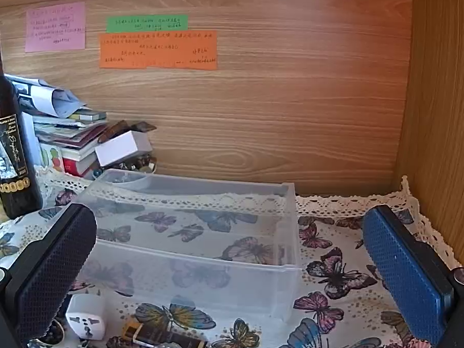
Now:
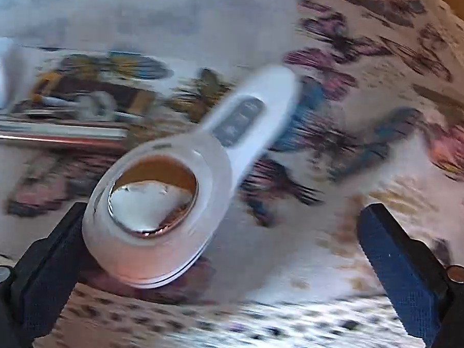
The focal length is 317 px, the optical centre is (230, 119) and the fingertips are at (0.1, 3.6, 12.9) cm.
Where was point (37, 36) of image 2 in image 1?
[112, 280]
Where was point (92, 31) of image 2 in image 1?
[154, 280]
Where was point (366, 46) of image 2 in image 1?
[354, 280]
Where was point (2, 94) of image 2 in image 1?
[100, 333]
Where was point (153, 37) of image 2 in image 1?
[199, 291]
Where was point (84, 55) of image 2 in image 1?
[152, 305]
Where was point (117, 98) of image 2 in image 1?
[183, 347]
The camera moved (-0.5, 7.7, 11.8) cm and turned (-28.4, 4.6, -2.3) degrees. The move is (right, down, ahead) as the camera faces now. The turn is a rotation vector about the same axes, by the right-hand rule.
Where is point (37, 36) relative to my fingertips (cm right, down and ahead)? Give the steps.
Match in image 1: (112, 280)
Lens distortion: too large to triangulate
Depth by eye: about 20.0 cm
Right of the camera: about -14.5 cm
Down from the camera: about -6.3 cm
From the fingertips = (right, down, depth) - fingertips = (-14.5, -6.3, 20.0) - (0.1, 3.6, 12.9) = (-14.6, -9.9, 7.1) cm
Would closing now pinch that exact spot? no
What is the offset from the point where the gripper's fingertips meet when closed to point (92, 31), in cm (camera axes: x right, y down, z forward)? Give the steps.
Match in image 1: (154, 280)
Lens distortion: too large to triangulate
Depth by eye: about 19.5 cm
Right of the camera: about -9.3 cm
Down from the camera: about -6.0 cm
From the fingertips = (right, down, depth) - fingertips = (-9.3, -6.0, 19.5) - (0.1, 3.6, 12.9) = (-9.4, -9.6, 6.6) cm
Would closing now pinch that exact spot? no
